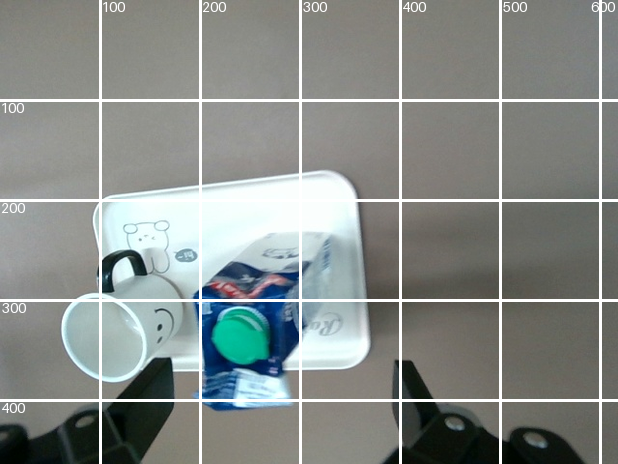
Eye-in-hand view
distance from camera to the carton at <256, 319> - 22 centimeters
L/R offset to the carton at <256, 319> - left 2 centimeters
